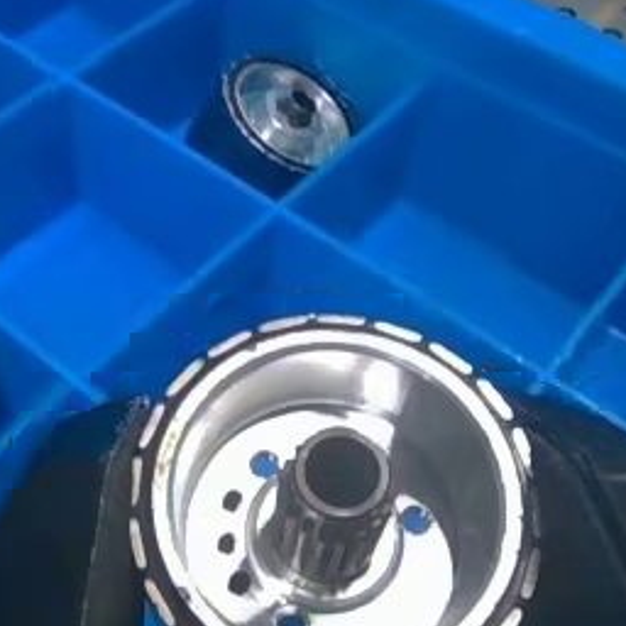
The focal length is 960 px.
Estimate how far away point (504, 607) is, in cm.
8.3
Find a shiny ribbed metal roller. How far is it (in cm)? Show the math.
Location: (336, 534)
Edge pixels: (133, 520), (534, 520)
Size in the image = 534 - 133 = 401 px
True size ~ 3.7 cm
Depth = focal length * true size / size in the image = 960 * 3.7 / 401 = 8.9 cm
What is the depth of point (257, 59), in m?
0.210
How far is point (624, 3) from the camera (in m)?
0.296
